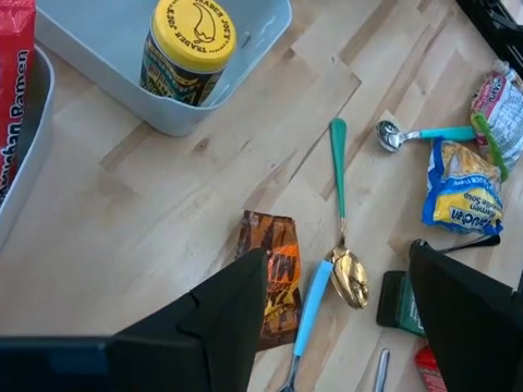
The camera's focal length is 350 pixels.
**Question:** Would the lens need a longer focus distance for the yellow-lidded jar than for the blue handle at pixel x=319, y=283?
**Answer:** no

**Question:** A point one quarter of the way from the yellow-lidded jar toward the blue handle lies on which side of the yellow-lidded jar, right or left?
**Answer:** right

**Question:** Imagine looking back at the camera from the far side of the scene. Would the yellow-lidded jar be on your right or left compared to the blue handle?
**Answer:** right

**Question:** Sorting by position in the frame with the lowest in the image listed first, which of the blue handle or the yellow-lidded jar comes first?
**Answer:** the blue handle

**Question:** With two side-by-side cameras at this spot, which would have the bigger pixel offset between views: the yellow-lidded jar or the blue handle?
**Answer:** the yellow-lidded jar

